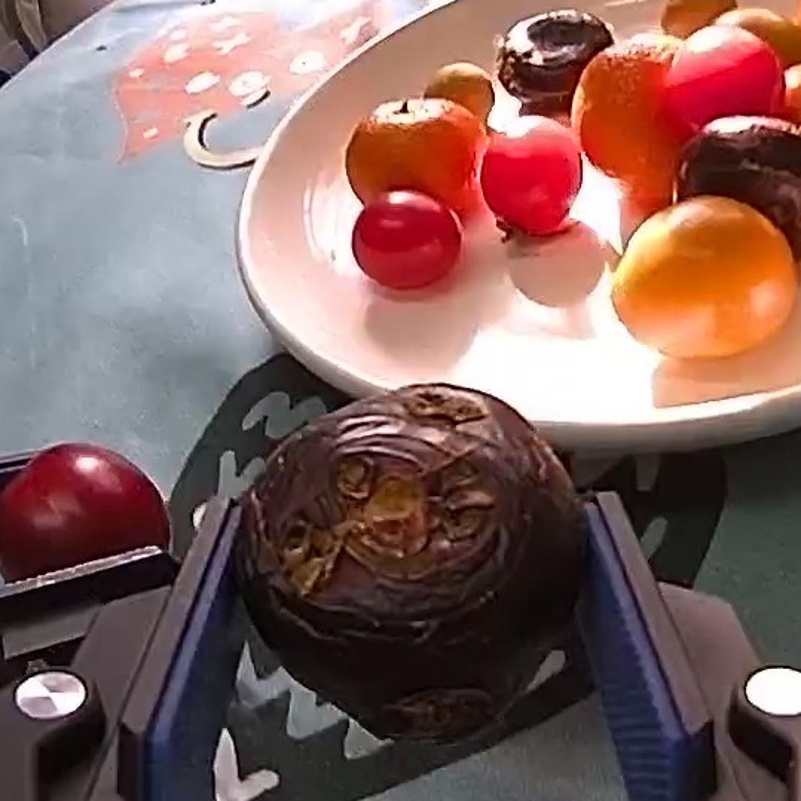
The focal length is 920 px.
2 in wide hole, the red tomato at (403, 241) pass or not

yes

What does the dark wrinkled fruit at (412, 529) measure across? (in inches) Leave out the unit.

1.7

